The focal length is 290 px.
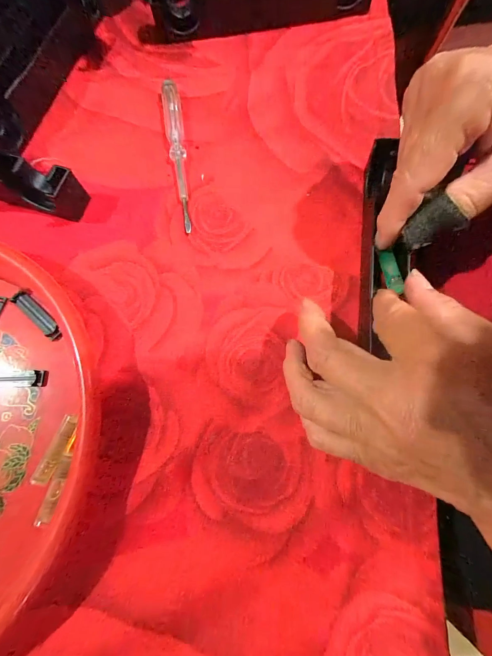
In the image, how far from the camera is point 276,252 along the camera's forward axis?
21.4cm

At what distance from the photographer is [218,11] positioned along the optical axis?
248 mm

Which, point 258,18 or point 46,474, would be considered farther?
point 258,18

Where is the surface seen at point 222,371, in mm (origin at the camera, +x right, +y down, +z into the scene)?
(-15, 29, 192)

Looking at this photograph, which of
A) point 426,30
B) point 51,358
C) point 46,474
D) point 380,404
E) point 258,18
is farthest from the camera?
point 426,30

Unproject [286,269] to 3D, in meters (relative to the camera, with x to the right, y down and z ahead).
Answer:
(0.030, -0.043, 0.210)

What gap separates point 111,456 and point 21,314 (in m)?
0.116

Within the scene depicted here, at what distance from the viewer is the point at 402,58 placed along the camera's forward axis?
55.6 cm

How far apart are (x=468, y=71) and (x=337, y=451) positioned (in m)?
0.184

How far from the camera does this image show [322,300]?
0.205m

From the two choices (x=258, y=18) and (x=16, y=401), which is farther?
(x=258, y=18)

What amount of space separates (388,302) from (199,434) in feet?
0.449

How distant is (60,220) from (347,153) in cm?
23.2

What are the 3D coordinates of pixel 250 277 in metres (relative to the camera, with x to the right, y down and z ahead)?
(0.004, -0.037, 0.210)

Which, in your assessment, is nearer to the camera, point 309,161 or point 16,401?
point 16,401

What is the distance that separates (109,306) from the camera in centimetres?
20.6

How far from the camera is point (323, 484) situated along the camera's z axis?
17.4cm

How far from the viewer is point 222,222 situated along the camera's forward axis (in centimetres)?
22.1

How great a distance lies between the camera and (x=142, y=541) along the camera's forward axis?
0.175m

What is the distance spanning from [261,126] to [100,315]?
19.9 centimetres

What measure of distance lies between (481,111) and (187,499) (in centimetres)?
25.0

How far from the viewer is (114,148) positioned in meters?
0.238

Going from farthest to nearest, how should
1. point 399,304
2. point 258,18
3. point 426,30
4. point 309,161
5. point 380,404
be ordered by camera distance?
1. point 426,30
2. point 258,18
3. point 309,161
4. point 399,304
5. point 380,404
